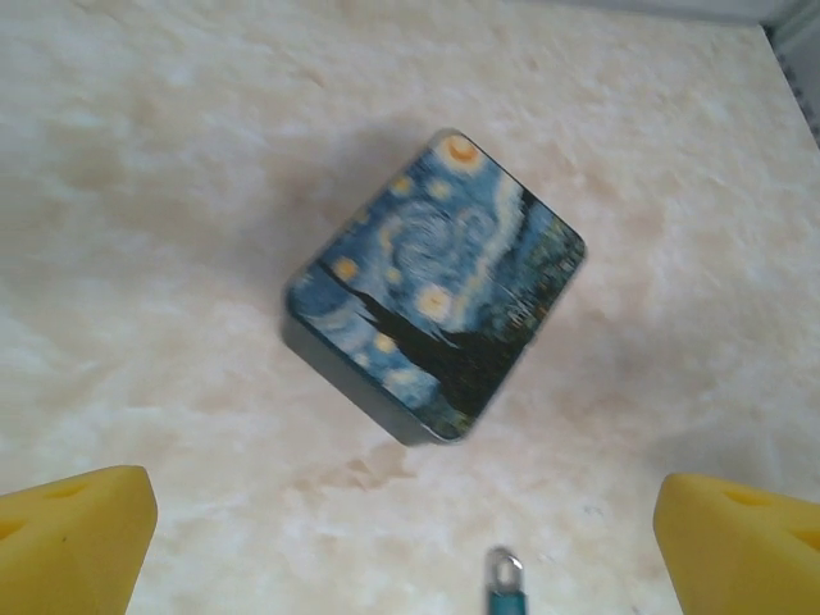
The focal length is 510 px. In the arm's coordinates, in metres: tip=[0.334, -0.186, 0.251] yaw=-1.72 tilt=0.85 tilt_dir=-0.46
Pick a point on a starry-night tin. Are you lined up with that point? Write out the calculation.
Starry-night tin: at (419, 306)
Where the gripper would land, going straight down: (275, 493)
Error right in the picture ≈ 0.064 m
Error up in the picture ≈ 0.103 m
Picture right, in the arm's axes = (cos(yaw), sin(yaw)) = (cos(-1.72), sin(-1.72)) = (-0.149, -0.989)
Picture up, in the arm's axes = (-sin(yaw), cos(yaw)) = (0.989, -0.149)
Move = error right · picture right + error up · picture up = 0.064 · (-0.149, -0.989) + 0.103 · (0.989, -0.149) = (0.092, -0.079) m
Target = tip + move = (0.334, -0.186) + (0.092, -0.079) = (0.426, -0.265) m
Length of the move = √(0.092² + (-0.079)²) = 0.121 m
Lined up (within 0.02 m)? 0.121 ≥ 0.02, so no
